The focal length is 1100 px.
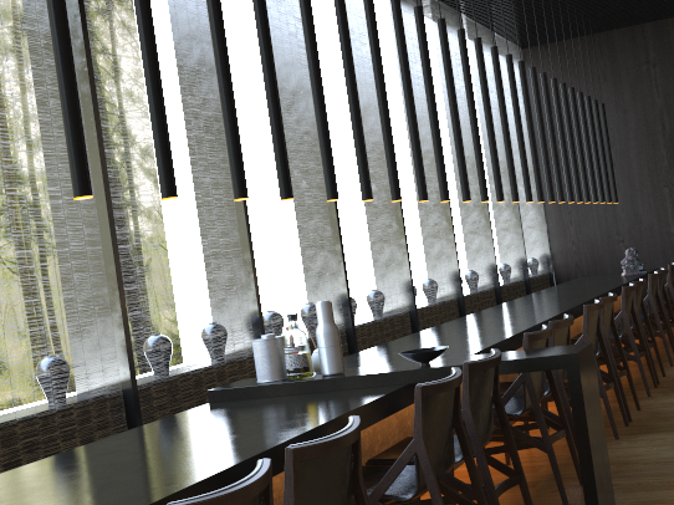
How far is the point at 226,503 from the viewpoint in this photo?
7.59 feet

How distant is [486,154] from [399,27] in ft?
24.8

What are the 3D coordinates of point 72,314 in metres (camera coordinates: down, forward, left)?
(0.30, 5.33, 1.27)

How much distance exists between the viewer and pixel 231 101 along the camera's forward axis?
4.44 meters

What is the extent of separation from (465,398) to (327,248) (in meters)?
4.16

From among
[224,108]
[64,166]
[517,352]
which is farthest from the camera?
[64,166]

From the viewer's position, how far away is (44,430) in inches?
198

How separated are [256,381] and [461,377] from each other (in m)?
1.67

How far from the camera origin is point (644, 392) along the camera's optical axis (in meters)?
8.27

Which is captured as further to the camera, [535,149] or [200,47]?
[535,149]

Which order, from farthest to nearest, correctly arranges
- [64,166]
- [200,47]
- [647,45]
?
[647,45] > [200,47] > [64,166]

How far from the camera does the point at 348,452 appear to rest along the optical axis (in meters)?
3.03

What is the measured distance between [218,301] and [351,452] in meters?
3.65

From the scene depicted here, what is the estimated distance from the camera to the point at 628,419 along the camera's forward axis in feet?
23.3

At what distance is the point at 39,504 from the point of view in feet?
10.3

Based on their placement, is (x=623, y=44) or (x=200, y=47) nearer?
(x=200, y=47)

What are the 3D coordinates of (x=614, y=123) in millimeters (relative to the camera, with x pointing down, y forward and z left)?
(-1748, 14899, -3776)

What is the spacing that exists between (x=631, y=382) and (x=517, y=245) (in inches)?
253

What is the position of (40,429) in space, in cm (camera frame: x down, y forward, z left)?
(80, 500, 134)

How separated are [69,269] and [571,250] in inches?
427

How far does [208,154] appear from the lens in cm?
707

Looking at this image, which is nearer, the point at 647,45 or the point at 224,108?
the point at 224,108

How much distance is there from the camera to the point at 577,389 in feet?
15.0
